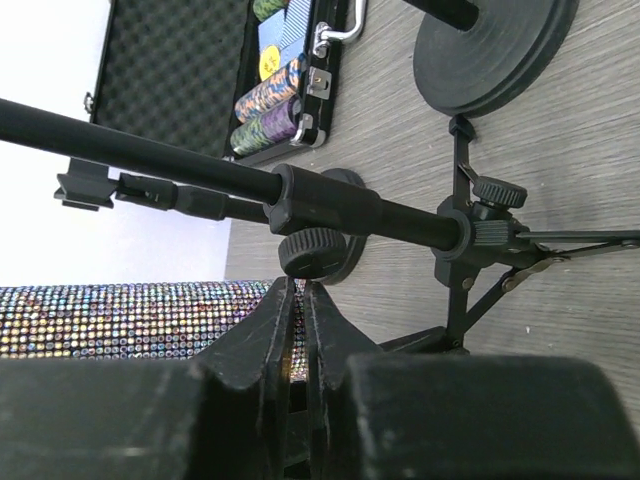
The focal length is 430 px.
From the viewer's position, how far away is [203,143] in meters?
0.611

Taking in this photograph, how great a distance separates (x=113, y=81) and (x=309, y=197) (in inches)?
23.14

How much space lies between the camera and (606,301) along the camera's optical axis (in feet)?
0.653

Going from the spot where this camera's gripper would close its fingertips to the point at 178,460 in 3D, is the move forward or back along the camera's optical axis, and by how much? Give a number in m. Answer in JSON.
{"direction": "back", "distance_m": 0.116}

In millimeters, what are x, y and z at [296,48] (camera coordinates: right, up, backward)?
(-26, 209, -470)

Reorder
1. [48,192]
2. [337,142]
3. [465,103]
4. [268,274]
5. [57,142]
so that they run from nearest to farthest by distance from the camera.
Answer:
[57,142], [465,103], [337,142], [268,274], [48,192]

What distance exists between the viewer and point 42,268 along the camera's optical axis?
593 mm

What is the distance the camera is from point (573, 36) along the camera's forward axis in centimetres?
23.2

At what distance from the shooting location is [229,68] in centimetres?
62.0

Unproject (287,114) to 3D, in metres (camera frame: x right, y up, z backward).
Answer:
(-0.033, 0.125, -0.430)

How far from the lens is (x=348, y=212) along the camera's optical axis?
148 mm

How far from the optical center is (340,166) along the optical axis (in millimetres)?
416

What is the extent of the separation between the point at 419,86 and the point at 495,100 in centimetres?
6.6

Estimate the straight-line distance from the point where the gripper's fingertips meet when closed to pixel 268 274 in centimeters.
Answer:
37.8

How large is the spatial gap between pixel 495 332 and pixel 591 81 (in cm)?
13.9

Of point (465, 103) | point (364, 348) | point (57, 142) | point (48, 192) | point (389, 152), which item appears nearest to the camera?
point (364, 348)

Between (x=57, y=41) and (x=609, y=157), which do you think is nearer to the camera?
(x=609, y=157)

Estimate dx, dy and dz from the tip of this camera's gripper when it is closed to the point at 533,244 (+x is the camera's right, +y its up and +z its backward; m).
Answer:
(0.109, 0.015, -0.057)

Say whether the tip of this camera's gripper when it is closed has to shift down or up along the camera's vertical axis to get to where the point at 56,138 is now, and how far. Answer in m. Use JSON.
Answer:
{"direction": "up", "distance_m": 0.044}

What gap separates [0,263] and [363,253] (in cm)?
51.4

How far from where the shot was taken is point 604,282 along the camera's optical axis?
201 mm

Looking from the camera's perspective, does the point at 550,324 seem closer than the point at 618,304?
No

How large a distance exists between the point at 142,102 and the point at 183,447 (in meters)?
0.657

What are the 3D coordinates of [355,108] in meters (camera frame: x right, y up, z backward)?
(0.033, 0.124, -0.408)

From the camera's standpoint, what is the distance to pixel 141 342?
13.3 cm

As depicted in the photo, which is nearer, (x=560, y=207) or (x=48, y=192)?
(x=560, y=207)

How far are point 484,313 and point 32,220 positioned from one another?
61.0cm
